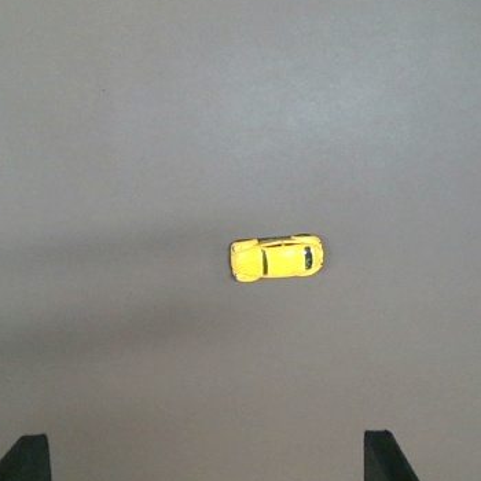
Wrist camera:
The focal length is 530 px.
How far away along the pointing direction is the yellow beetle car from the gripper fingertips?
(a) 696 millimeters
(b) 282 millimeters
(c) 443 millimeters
c
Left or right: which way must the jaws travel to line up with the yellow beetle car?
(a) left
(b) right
b
